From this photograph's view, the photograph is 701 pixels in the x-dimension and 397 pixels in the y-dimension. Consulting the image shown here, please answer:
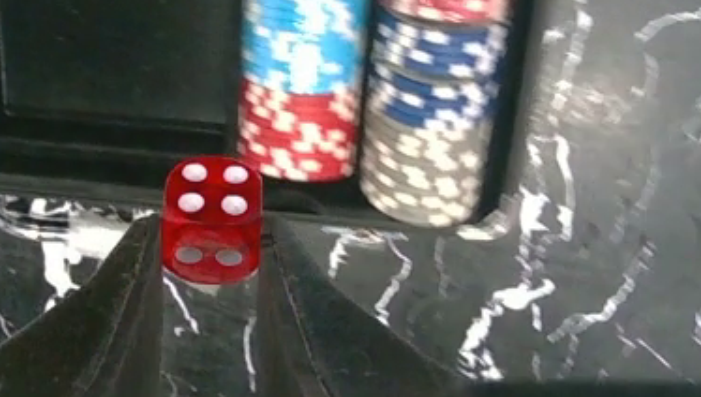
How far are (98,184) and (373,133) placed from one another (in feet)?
0.32

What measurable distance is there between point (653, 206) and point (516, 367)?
8.9 cm

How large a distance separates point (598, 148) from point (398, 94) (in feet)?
0.31

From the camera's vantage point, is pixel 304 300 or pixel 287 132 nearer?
pixel 304 300

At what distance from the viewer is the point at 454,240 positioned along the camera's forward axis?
0.34 metres

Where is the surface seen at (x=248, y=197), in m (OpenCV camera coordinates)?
(-0.020, 0.000, 0.153)

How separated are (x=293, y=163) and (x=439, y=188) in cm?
4.8

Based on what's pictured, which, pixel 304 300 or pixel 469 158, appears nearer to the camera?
pixel 304 300

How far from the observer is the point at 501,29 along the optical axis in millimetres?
258

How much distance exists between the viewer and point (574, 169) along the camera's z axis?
1.056ft

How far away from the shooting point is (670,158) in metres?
0.32

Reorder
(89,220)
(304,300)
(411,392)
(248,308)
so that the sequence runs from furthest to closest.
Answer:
(248,308) > (89,220) > (304,300) > (411,392)

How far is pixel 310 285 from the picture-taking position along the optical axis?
11.0 centimetres

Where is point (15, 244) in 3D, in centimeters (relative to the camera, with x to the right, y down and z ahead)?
(-14.7, 2.1, 34.3)

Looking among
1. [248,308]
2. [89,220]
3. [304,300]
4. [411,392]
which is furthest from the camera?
[248,308]

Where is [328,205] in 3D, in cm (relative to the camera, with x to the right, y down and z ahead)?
(-0.8, 0.2, 28.5)

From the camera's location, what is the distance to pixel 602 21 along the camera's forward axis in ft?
0.97

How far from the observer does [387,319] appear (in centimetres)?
35.5

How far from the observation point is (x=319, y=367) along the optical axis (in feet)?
0.27

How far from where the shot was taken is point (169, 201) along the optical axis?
0.488 ft

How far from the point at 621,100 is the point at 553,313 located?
3.68 inches

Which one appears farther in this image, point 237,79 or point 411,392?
point 237,79

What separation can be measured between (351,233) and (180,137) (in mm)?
81
